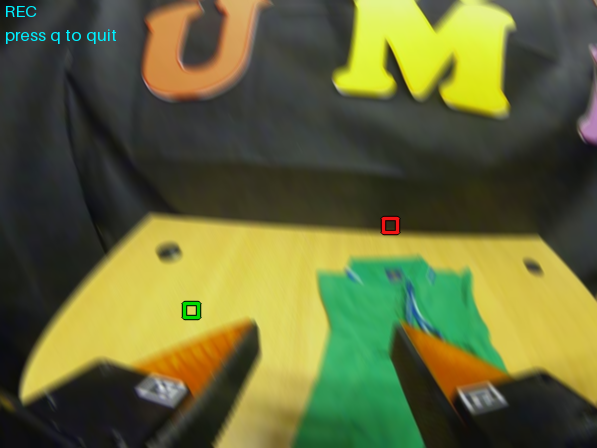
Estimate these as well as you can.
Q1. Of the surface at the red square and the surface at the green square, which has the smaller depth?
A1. The surface at the green square

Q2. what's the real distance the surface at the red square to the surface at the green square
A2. ~42.3 cm

